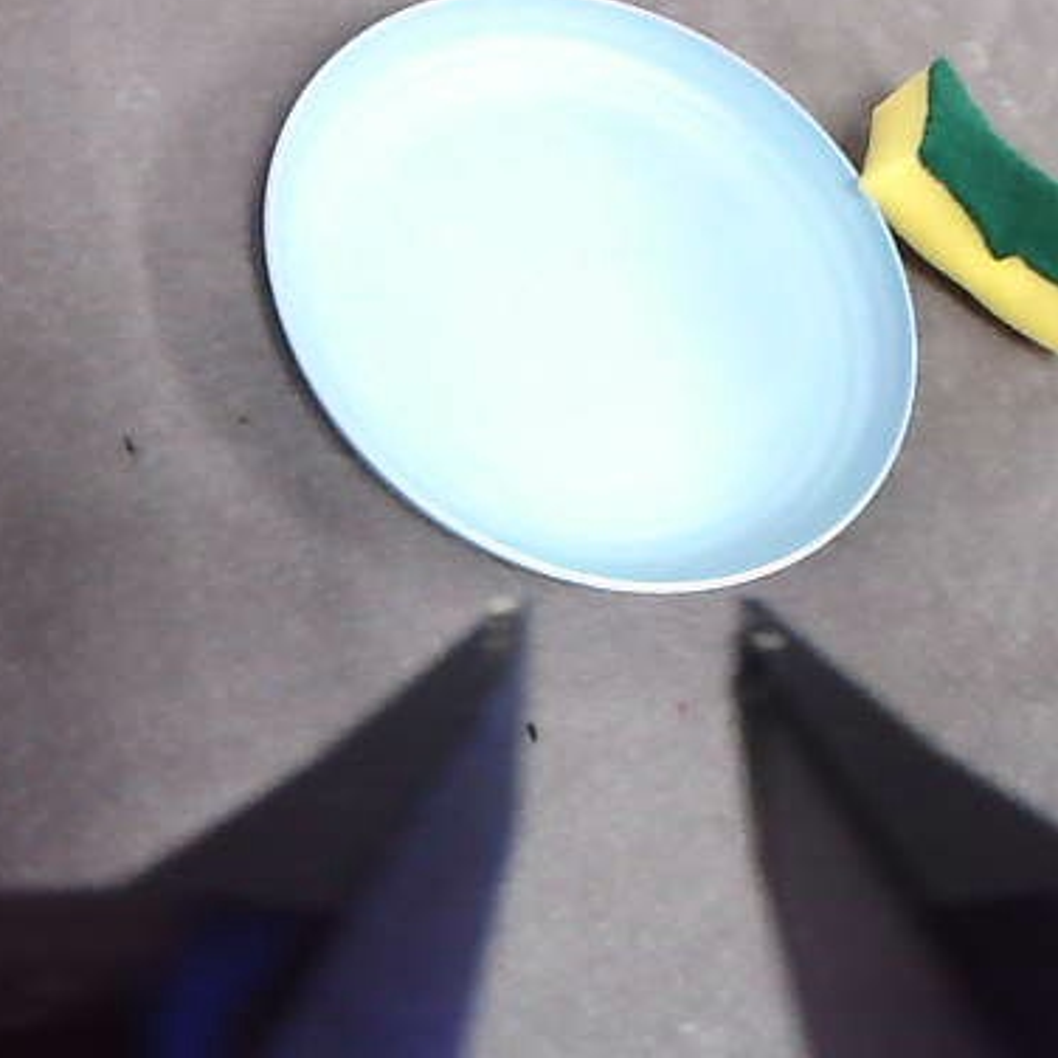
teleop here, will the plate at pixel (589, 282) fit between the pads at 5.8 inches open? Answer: No
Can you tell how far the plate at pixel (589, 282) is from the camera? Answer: Depth: 396 millimetres.
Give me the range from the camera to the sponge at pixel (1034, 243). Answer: Close to 438 millimetres.
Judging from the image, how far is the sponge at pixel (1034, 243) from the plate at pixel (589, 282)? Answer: Looks like 157 millimetres.
